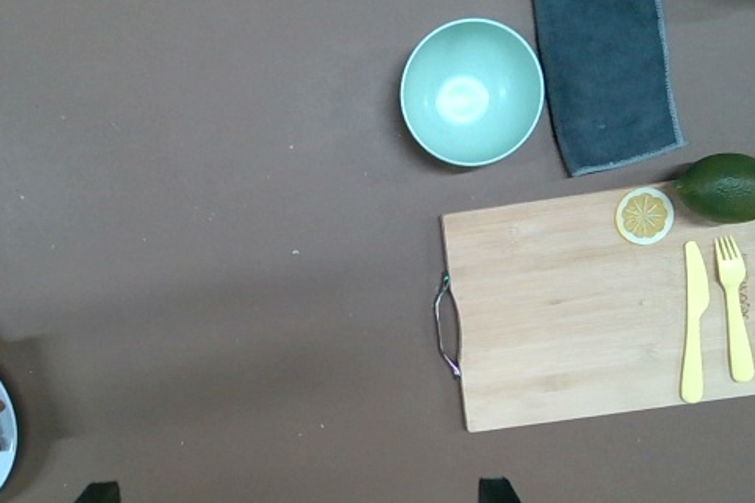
Jaw opening for the lemon slice at 646,215? Answer in meters.
~0.059 meters
